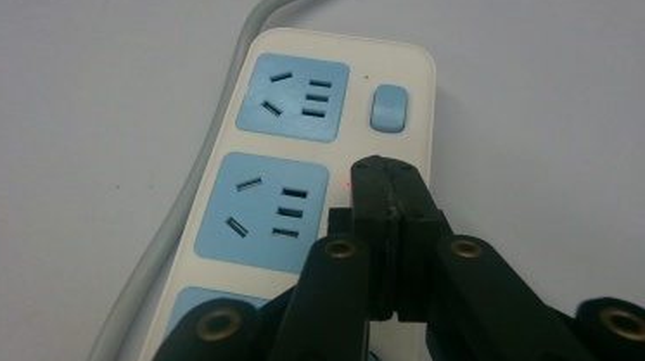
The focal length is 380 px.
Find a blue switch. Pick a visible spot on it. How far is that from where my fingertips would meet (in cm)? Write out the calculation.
Where the fingertips would meet: pixel (376, 190), depth ≈ 11.2 cm
Blue switch: pixel (389, 107), depth ≈ 12.5 cm
Forward = object depth - fingertip depth = 12.5 - 11.2 = 1.3 cm
Right of the fingertips ≈ 0.5 cm
Down from the fingertips ≈ -2.7 cm
Distance = sqrt(forward^2 + right^2 + down^2) = sqrt(1.3^2 + 0.5^2 + (-2.7)^2) = 3.0 cm
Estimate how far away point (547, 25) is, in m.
0.18
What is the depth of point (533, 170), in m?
0.15
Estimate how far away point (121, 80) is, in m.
0.17
